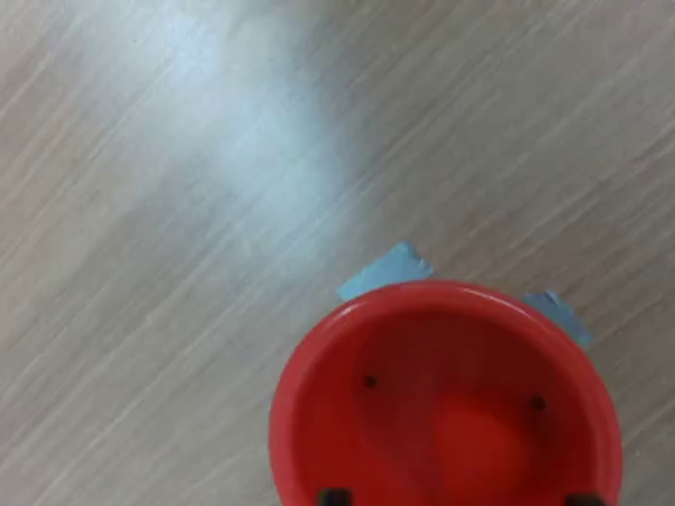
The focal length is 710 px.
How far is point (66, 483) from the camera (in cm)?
31.8
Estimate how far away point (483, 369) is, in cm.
25.9
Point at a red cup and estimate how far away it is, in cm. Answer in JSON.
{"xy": [442, 410], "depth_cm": 26.5}
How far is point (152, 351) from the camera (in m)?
0.300
